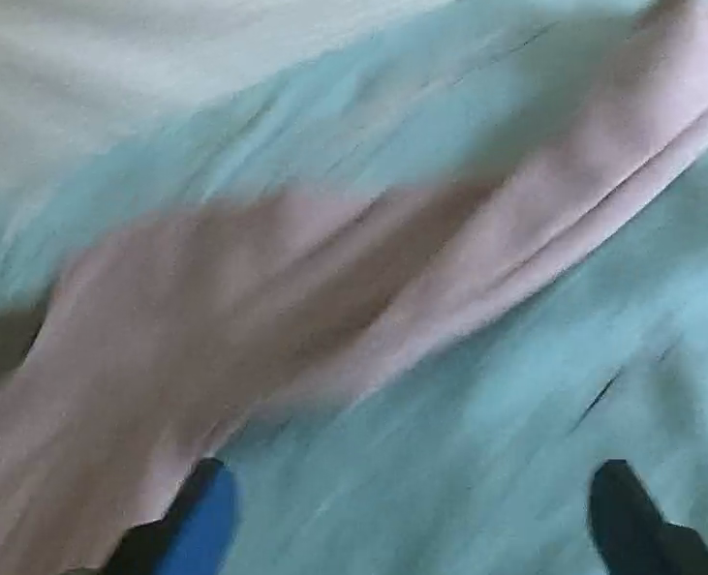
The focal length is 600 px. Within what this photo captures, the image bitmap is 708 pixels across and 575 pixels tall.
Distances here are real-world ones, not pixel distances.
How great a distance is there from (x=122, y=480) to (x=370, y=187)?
21.2 centimetres

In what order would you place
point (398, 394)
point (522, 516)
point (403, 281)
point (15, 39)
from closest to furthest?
1. point (522, 516)
2. point (398, 394)
3. point (403, 281)
4. point (15, 39)

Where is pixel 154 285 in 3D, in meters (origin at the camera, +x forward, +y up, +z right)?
(0.363, 0.002, -0.126)

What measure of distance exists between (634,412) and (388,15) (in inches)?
16.33

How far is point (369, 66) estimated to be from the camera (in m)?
0.45

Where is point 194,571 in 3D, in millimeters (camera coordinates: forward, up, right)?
(89, -46, -27)

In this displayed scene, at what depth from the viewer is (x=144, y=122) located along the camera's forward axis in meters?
0.52

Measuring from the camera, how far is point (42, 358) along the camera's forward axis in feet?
1.25

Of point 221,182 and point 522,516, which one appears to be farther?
point 221,182

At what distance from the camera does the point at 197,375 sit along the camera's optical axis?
11.62 inches

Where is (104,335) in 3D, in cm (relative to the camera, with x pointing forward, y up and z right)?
(35.6, -2.9, -15.9)

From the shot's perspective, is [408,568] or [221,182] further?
[221,182]

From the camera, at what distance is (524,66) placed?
0.38 meters

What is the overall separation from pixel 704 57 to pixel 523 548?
277 mm

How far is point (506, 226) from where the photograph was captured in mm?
255

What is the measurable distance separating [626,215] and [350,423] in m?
0.15

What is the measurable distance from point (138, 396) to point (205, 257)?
3.91 inches

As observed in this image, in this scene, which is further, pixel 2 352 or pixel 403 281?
pixel 2 352

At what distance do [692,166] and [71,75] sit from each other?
504mm

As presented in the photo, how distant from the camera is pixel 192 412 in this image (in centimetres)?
27.7

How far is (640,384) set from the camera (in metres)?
0.20

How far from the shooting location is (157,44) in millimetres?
484

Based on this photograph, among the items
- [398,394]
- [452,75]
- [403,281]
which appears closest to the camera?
[398,394]
